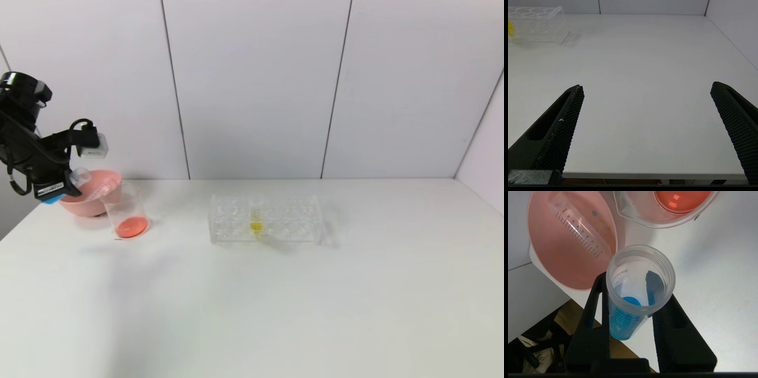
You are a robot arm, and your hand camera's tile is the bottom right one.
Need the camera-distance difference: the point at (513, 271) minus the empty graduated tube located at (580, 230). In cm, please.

13.3

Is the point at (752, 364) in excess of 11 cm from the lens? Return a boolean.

True

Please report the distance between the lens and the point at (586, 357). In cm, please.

6.6

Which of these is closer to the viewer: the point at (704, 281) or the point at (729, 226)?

point at (729, 226)

